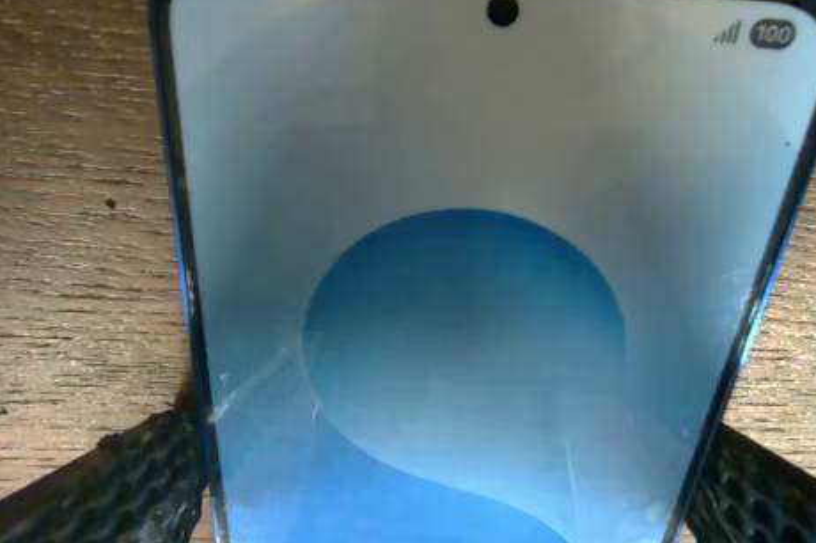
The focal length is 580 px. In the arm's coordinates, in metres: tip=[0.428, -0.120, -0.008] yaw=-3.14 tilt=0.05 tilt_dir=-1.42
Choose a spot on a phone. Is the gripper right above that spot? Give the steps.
Phone: pixel (494, 137)
Going straight down, the gripper lands at: (447, 446)
Gap right in the picture ≈ 0.005 m
Gap up in the picture ≈ 0.053 m
Picture right, in the arm's axes = (cos(yaw), sin(yaw)) = (cos(-3.14), sin(-3.14)) = (-1.000, -0.002)
Picture up, in the arm's axes = (-sin(yaw), cos(yaw)) = (0.002, -1.000)
Move = gap right × picture right + gap up × picture up = 0.005 × (-1.000, -0.002) + 0.053 × (0.002, -1.000) = (-0.005, -0.053) m
Goal = tip + move = (0.428, -0.120) + (-0.005, -0.053) = (0.423, -0.173) m
Distance to move = √((-0.005)² + (-0.053)²) = 0.053 m
Lined up (within 0.02 m)? 0.053 ≥ 0.02, so no
